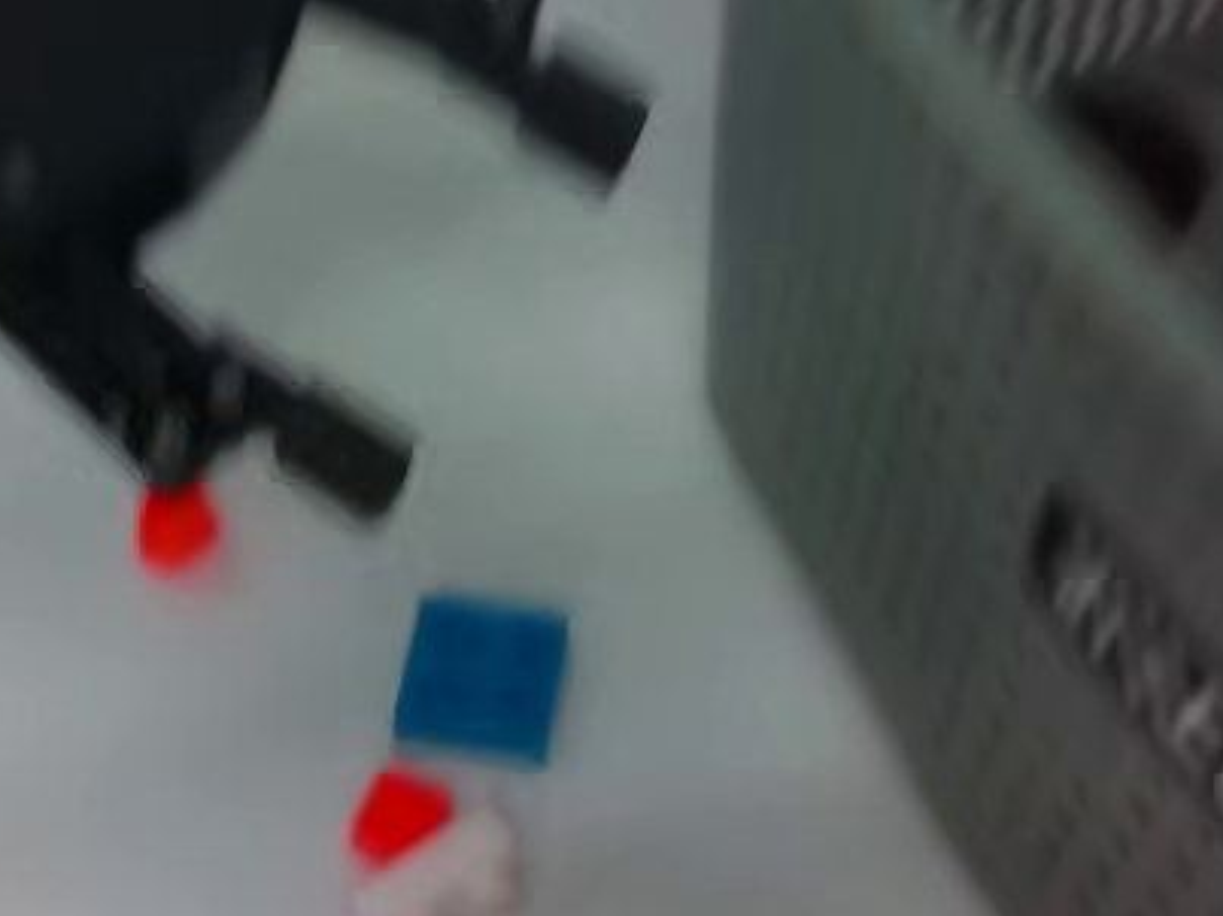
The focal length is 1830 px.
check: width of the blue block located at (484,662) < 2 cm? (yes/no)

No

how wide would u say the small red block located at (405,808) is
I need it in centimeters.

Around 2.1 cm, I'd say.

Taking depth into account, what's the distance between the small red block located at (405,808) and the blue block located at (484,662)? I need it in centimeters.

About 3.6 cm.

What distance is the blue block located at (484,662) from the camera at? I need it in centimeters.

37.8 cm from the camera.

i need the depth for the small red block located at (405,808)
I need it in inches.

It's 14.1 in away.

